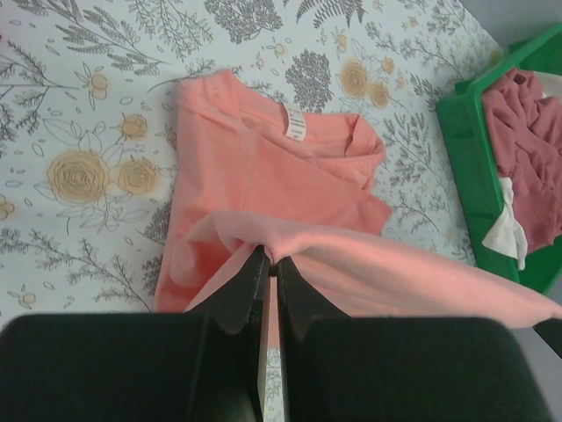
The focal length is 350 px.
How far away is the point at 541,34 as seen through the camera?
46.0 centimetres

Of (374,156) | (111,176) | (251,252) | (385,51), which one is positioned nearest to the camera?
(251,252)

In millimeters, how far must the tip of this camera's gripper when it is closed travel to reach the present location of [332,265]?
30

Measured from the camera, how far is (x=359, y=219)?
373mm

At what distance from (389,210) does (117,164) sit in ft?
0.899

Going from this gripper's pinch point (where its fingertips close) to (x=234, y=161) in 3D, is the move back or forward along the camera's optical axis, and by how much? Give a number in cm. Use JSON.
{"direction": "forward", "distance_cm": 13.9}

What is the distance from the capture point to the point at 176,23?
0.902 feet

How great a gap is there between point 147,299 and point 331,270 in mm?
186

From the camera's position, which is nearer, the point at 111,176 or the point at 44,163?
the point at 44,163

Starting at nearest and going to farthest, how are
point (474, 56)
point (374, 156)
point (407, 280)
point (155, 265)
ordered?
point (407, 280) → point (155, 265) → point (374, 156) → point (474, 56)

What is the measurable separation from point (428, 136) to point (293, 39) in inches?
9.02

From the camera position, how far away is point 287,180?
0.327 meters

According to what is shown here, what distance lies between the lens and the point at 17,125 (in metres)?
0.229

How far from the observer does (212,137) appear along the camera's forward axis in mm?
273

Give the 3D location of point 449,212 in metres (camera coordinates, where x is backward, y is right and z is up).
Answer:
(-0.490, 0.250, 0.003)

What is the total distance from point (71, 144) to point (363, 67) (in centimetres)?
30.1

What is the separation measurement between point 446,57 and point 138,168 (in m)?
0.418

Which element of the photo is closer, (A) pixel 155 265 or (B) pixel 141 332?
(B) pixel 141 332

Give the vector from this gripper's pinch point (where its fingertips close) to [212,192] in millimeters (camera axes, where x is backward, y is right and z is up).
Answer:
(-122, -47, 35)

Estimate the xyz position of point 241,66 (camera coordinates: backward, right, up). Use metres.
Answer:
(-0.307, -0.030, 0.132)

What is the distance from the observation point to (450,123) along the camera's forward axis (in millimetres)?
440

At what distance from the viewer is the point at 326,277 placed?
169 millimetres

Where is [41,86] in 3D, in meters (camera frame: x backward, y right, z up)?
(-0.234, -0.160, 0.088)

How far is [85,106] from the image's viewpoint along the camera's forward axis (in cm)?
24.9

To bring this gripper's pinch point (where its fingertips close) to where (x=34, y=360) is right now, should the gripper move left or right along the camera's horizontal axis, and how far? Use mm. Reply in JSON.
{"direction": "left", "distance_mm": 21}

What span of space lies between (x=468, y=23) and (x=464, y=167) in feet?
0.661

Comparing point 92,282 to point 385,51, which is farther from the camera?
point 385,51
